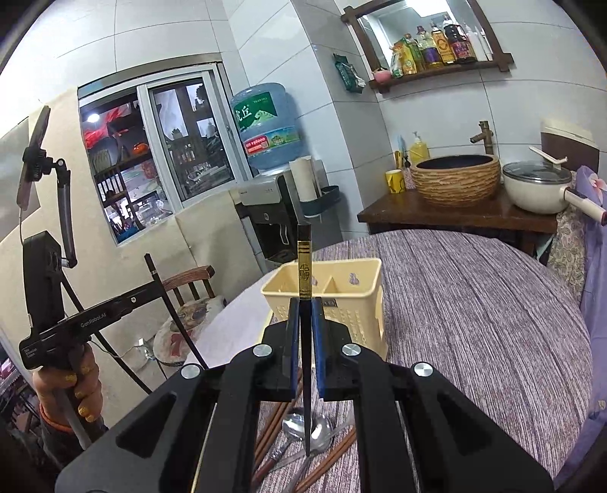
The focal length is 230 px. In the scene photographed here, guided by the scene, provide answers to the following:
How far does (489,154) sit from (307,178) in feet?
2.568

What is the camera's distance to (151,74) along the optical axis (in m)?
0.718

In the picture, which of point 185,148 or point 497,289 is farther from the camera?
point 185,148

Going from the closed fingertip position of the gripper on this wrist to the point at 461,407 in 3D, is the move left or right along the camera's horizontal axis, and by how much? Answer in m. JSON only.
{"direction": "right", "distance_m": 0.042}

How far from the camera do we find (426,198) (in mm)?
779

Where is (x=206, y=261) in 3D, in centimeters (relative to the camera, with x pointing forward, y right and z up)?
(103.8, -46.1, -7.9)

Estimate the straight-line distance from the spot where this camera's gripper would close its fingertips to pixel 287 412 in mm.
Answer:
229

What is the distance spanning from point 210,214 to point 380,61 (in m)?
1.189

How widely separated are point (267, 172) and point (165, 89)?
0.730 metres

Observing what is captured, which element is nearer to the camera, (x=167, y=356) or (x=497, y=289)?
(x=497, y=289)

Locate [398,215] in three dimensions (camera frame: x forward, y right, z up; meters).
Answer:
(0.808, 0.350, 0.107)

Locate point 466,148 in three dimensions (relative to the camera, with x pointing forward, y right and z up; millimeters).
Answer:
(836, 769, 457)

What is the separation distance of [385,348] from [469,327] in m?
0.143

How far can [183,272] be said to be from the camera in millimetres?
887

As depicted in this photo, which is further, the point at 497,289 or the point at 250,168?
the point at 250,168

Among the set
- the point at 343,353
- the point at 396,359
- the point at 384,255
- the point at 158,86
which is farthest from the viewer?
the point at 158,86

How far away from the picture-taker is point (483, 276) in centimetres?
36.2

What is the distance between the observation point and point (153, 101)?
0.791 meters

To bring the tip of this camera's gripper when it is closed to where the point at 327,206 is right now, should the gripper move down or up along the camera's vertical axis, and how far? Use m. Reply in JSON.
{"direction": "up", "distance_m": 0.192}

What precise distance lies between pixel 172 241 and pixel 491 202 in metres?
1.296

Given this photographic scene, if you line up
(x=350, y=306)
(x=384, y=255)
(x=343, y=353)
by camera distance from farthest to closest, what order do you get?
(x=384, y=255)
(x=350, y=306)
(x=343, y=353)

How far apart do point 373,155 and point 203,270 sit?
35.97 inches

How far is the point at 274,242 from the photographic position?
1153mm

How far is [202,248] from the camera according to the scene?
3.350 ft

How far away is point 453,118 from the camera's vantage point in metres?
0.811

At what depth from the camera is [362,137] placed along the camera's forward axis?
37.87 inches

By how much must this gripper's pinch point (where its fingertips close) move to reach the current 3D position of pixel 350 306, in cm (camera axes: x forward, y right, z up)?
(10.5, 4.8, -2.8)
